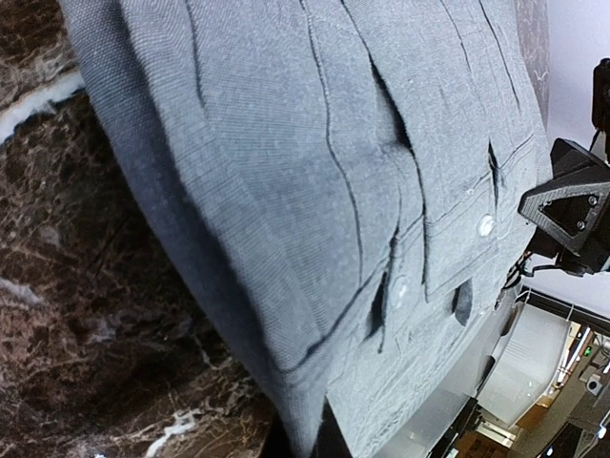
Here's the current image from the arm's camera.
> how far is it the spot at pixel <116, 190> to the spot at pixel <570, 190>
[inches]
around 9.5 inches
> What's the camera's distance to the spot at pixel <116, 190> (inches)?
around 2.8 inches
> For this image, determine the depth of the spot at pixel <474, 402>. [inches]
around 26.4 inches
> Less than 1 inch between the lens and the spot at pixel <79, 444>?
no
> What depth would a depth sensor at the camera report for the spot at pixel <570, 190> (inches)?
around 6.4 inches
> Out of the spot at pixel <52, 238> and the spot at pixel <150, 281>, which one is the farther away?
the spot at pixel <150, 281>
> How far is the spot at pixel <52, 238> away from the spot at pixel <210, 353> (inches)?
around 2.5 inches
